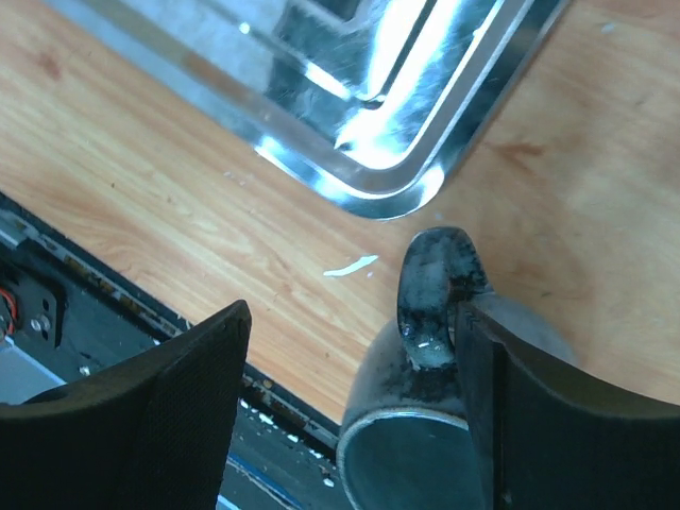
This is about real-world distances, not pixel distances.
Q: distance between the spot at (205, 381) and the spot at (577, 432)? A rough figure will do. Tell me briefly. I get 8 centimeters.
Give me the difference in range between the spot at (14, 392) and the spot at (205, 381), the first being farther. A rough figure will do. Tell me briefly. Looks like 36 centimeters.
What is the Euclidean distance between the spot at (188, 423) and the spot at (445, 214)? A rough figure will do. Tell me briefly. About 14 centimeters.
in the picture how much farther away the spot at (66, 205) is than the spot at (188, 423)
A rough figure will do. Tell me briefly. Something like 22 centimeters.
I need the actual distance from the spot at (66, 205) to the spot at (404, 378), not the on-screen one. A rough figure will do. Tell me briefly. I'd say 27 centimeters.
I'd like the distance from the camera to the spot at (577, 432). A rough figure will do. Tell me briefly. Somewhere near 6 centimeters.
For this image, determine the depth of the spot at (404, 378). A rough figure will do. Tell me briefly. Roughly 16 centimeters.
